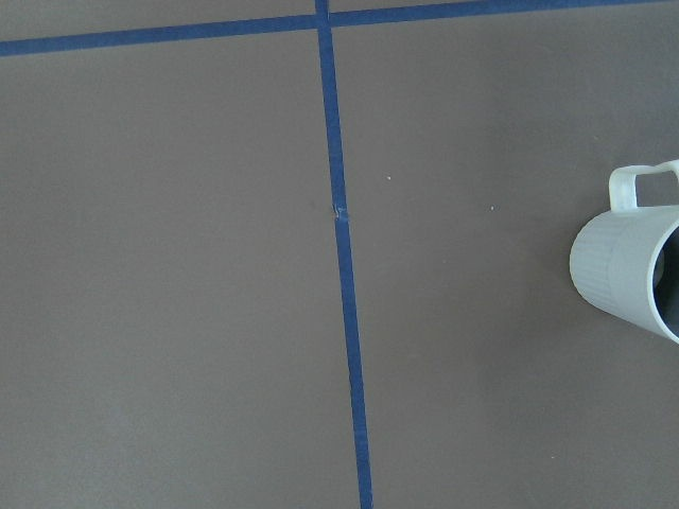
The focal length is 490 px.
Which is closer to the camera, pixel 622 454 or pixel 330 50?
pixel 330 50

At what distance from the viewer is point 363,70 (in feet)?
1.13

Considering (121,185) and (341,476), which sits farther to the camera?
(341,476)

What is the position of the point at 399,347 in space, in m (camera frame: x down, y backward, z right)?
(0.066, -0.364, 0.044)

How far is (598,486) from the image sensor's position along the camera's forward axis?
378 millimetres

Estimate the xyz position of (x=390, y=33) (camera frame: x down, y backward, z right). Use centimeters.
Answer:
(-15.6, -34.4, 3.5)

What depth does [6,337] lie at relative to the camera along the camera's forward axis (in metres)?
0.35

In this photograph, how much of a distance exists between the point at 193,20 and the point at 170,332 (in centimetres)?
21.9

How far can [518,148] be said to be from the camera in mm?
354

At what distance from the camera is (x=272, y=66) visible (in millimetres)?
343

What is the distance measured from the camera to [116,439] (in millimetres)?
363

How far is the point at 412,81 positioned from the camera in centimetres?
34.7

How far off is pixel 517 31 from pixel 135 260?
0.32m

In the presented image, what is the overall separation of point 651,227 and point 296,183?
227 millimetres

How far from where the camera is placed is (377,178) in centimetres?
35.3

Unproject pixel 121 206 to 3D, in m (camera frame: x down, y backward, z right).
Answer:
(-0.036, -0.348, -0.154)

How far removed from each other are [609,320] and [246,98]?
1.018 ft

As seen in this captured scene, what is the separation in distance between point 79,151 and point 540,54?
1.087ft

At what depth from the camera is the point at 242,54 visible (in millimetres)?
342

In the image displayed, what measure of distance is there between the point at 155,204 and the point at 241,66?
11.4 centimetres
